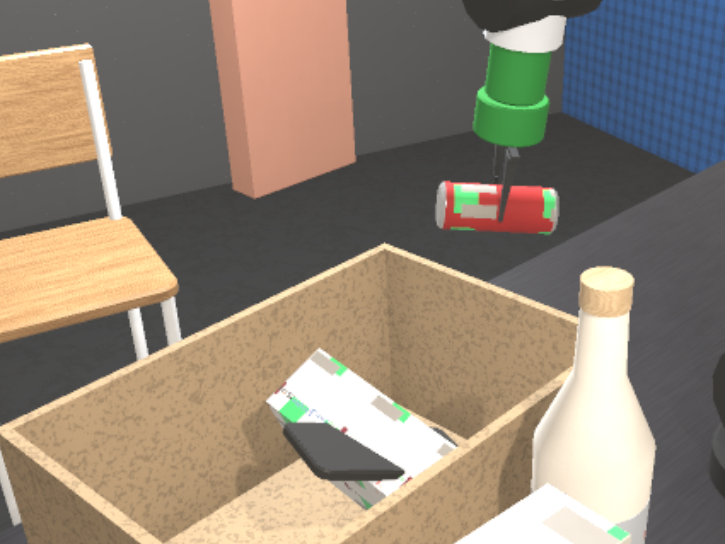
deeper of the spot at pixel (546, 512) and the can at (487, 208) ... can at (487, 208)
the spot at pixel (231, 500) range from camera (cm) ... 87
Euclidean distance the spot at pixel (420, 454) to the can at (487, 208) (cm) ... 46
distance camera to the spot at pixel (324, 491) (cm) ... 88
farther target (the spot at pixel (493, 355), the spot at pixel (28, 289)) ... spot at pixel (28, 289)
